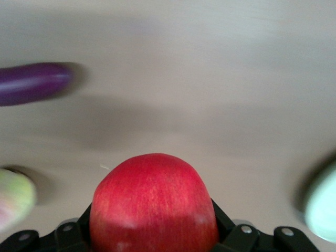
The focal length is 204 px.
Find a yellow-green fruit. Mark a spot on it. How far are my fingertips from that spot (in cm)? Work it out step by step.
Where the fingertips would meet: pixel (155, 201), depth ≈ 16.4 cm
Yellow-green fruit: pixel (13, 196), depth ≈ 26.5 cm
Ahead = object depth - fingertip depth = 26.5 - 16.4 = 10.1 cm
Right of the fingertips ≈ -19.4 cm
Down from the fingertips ≈ 3.3 cm
Straight-line distance = sqrt(ahead^2 + right^2 + down^2) = sqrt(10.1^2 + (-19.4)^2 + 3.3^2) = 22.1 cm
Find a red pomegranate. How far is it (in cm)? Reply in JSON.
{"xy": [153, 205], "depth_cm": 10.4}
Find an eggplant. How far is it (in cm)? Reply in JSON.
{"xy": [31, 83], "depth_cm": 21.3}
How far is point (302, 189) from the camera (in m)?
0.35
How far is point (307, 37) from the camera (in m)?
0.24
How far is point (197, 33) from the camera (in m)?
0.23
